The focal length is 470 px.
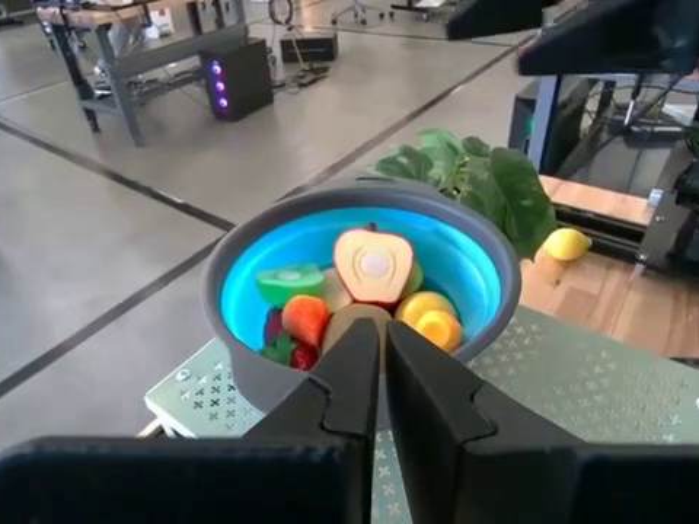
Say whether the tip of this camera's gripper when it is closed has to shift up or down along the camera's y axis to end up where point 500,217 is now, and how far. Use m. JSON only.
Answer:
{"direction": "up", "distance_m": 0.058}

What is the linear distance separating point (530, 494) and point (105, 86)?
4.26 metres

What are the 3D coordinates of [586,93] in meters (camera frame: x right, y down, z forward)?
(1.130, -0.804, 2.281)

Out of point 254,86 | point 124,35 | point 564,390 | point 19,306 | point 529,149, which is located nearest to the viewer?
point 564,390

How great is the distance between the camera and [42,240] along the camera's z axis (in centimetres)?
236.1

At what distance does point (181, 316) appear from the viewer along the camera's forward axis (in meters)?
1.86

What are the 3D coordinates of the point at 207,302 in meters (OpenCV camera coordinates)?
(-0.084, 0.024, 0.278)

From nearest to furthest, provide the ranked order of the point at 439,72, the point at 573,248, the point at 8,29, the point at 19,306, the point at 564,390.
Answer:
1. the point at 564,390
2. the point at 573,248
3. the point at 19,306
4. the point at 439,72
5. the point at 8,29

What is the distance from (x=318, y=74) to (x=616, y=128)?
2.72 metres

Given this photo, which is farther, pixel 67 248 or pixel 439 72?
pixel 439 72

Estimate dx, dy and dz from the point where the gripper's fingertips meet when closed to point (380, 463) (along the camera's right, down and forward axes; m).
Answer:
(0.012, 0.099, 0.167)

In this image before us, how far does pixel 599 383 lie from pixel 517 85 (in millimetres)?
3996

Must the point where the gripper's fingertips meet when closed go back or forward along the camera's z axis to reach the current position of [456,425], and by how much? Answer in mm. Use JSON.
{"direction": "back", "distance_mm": 48}

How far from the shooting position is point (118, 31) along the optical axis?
320.0 cm

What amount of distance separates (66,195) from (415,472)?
3.18 metres

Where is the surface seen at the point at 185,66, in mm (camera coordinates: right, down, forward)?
(-1384, -1654, 3936)

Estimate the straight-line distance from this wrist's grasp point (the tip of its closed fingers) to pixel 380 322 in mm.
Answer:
192

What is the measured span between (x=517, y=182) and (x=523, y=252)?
63 millimetres

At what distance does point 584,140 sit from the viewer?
8.046 feet

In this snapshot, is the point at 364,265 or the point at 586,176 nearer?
the point at 364,265

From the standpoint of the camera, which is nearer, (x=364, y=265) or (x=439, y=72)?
(x=364, y=265)

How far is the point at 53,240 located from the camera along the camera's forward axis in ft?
7.73

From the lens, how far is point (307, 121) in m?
3.48

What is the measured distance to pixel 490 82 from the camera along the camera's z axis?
3.95 m

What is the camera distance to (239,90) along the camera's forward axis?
3.53 metres

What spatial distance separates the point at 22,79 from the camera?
4.64m

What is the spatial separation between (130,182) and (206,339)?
1565mm
